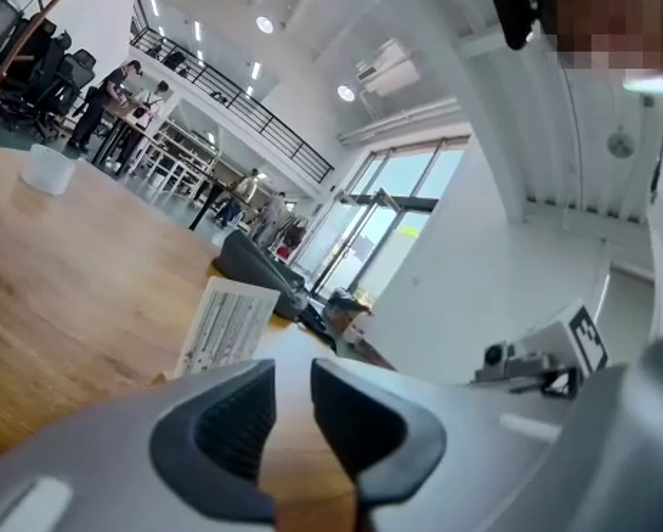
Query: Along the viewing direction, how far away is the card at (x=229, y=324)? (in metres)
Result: It's about 0.164 m away.
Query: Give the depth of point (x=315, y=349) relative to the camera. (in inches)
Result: I'd say 22.3 in.
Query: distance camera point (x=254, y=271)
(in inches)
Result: The camera is 22.9 in from point (x=254, y=271).
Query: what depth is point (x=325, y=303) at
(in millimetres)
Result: It's roughly 3836 mm from the lens.
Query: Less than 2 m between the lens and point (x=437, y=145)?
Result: No
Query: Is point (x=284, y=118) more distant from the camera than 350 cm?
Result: Yes
